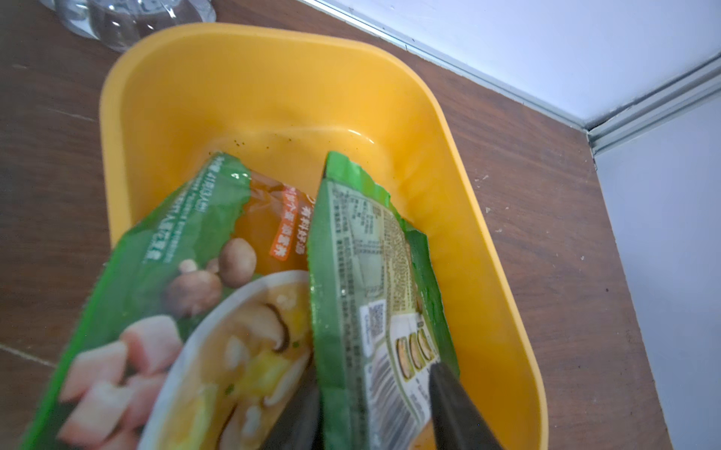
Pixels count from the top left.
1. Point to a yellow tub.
(x=272, y=78)
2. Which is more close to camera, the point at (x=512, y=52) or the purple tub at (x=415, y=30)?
no purple tub visible
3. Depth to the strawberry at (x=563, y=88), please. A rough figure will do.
strawberry not visible
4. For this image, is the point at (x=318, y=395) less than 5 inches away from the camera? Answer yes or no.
yes
